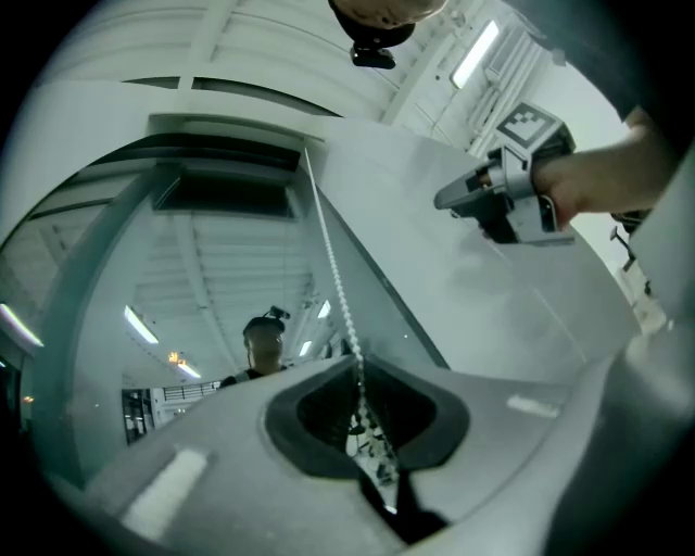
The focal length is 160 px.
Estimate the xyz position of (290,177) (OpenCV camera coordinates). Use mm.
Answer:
(-455, -721, 1052)

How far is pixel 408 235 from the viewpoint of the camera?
1.208 ft

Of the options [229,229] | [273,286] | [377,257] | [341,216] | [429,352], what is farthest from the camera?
[273,286]

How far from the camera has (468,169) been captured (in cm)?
24.3

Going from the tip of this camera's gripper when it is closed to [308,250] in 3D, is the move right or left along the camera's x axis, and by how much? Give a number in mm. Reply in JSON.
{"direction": "left", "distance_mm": 235}

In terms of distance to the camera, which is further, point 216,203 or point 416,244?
point 216,203

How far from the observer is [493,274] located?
22.9 centimetres

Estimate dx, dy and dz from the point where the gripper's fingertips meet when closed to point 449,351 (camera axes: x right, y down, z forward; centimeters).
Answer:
(19.1, 10.3, 18.2)

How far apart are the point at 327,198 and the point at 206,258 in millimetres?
1769

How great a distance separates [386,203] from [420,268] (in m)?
0.20

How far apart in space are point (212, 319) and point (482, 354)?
3.12 m

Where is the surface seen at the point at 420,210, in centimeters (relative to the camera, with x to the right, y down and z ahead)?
(15.3, -14.8, 33.8)

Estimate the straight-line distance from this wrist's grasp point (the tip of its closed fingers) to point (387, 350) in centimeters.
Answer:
35.9

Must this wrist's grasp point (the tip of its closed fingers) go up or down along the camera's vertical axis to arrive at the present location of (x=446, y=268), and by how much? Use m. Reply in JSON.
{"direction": "up", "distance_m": 0.067}

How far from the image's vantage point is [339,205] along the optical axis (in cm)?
60.0

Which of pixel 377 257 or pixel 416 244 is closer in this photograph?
pixel 416 244

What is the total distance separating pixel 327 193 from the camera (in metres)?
0.67

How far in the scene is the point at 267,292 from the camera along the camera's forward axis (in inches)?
94.00

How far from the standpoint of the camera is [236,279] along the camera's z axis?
75.45 inches

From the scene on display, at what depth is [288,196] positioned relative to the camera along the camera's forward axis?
1.02 meters

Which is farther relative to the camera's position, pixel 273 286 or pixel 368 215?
pixel 273 286

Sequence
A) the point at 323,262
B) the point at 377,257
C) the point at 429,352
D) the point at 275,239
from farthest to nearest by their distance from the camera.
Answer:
the point at 275,239 > the point at 323,262 > the point at 377,257 > the point at 429,352

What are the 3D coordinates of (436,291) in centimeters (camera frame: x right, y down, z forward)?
(17.4, 3.3, 31.8)

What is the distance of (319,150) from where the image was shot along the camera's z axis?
2.404 ft

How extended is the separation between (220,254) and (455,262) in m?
2.14

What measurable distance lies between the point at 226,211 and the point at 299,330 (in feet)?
10.97

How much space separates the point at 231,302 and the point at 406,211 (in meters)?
2.70
